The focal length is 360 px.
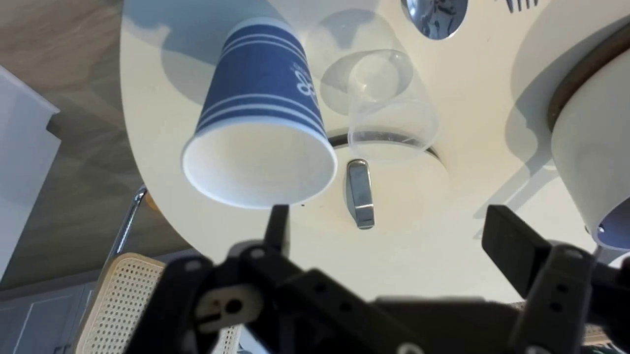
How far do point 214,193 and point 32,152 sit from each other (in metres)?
1.431

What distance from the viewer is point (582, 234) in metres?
0.589

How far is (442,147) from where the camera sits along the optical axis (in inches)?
15.27

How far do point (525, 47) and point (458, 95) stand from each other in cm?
6.2

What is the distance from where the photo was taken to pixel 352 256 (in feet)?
2.006

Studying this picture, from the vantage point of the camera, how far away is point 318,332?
0.276ft

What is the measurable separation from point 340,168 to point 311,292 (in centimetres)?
30.7

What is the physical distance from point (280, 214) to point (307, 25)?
6.84 inches

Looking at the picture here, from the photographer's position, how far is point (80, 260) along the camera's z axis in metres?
2.579

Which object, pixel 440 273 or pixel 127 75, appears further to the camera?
pixel 440 273

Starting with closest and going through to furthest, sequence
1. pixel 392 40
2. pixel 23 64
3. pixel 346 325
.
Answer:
pixel 346 325, pixel 392 40, pixel 23 64

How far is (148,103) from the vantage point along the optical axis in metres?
0.318

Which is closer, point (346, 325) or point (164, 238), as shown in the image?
point (346, 325)

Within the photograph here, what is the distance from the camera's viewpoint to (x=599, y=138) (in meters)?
0.292

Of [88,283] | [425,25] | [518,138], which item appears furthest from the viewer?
[88,283]

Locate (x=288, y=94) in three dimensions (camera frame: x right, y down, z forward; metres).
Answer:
(-0.017, -0.049, 0.212)

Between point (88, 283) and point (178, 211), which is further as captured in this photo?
point (88, 283)

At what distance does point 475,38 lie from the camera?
0.920 ft

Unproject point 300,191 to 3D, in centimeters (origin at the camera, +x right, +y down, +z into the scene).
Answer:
(-1.3, 0.9, 25.3)

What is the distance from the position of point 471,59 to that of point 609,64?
0.364ft

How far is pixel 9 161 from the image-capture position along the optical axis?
47.43 inches

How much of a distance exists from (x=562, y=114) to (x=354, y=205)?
21.9 cm

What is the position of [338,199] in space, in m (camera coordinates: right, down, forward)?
(0.026, 0.028, 0.461)
